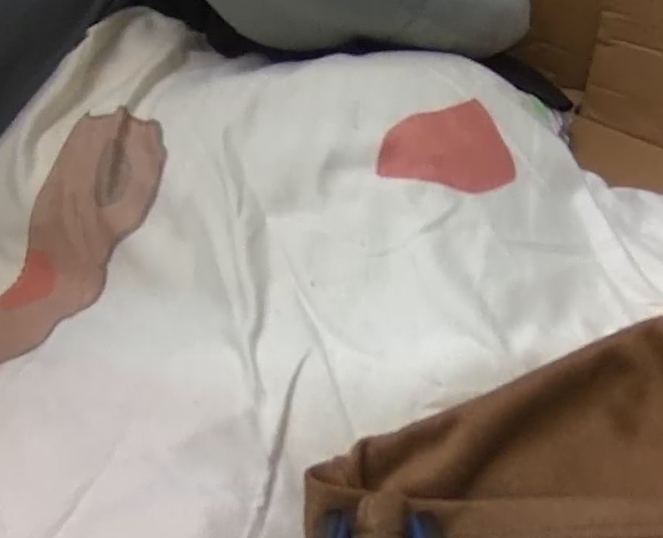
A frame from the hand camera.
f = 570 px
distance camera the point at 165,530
About 14.1 cm
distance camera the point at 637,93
About 41.9 cm
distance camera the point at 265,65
About 30.6 cm
